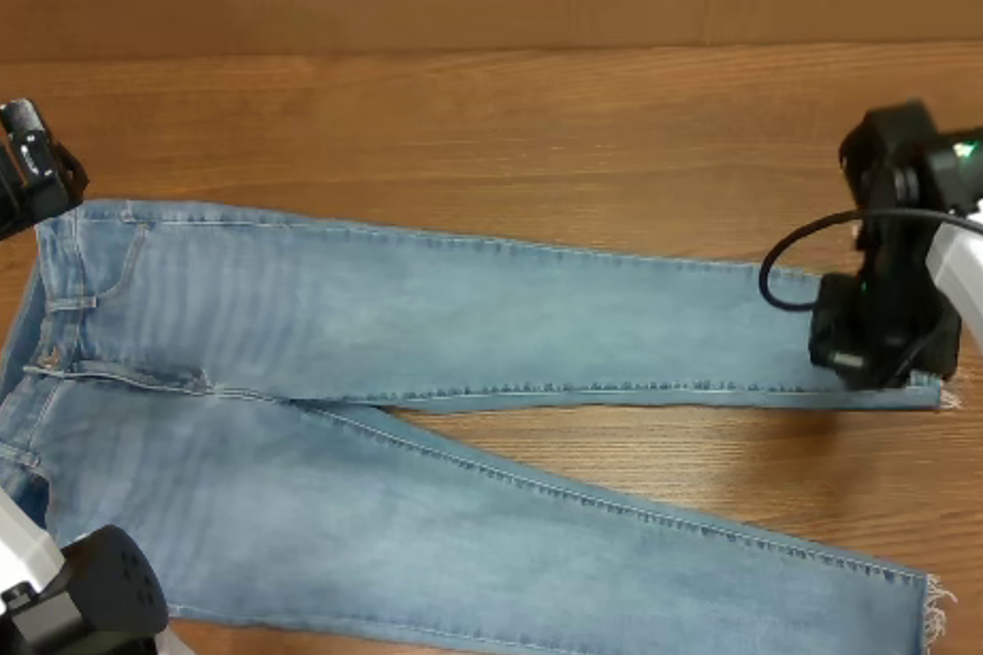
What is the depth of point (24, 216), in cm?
54.5
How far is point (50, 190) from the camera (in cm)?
55.7
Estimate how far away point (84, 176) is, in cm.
61.7
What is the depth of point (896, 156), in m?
0.569
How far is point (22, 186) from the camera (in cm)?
54.5
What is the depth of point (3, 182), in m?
0.536
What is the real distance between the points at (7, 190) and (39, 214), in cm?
2.2
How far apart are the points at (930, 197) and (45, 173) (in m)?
0.498
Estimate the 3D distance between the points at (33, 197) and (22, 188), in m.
0.012
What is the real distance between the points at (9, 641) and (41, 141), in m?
0.276
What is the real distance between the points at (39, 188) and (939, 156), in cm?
50.9
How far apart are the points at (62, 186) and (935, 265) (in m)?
0.498
